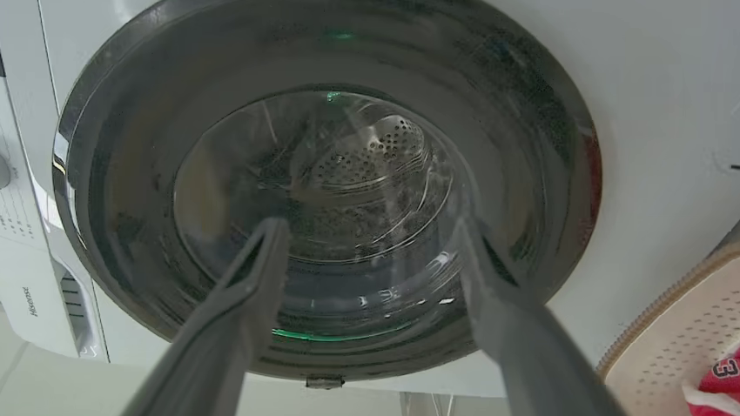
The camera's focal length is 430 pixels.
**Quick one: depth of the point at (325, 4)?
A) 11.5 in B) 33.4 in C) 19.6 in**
A

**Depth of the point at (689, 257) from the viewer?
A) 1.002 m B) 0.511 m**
B

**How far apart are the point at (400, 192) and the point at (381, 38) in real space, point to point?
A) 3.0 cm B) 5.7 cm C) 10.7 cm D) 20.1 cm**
D

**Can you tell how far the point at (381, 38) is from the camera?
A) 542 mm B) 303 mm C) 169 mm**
B

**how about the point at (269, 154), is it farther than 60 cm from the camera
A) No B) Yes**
A

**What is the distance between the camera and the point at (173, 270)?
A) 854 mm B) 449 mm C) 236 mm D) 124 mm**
B

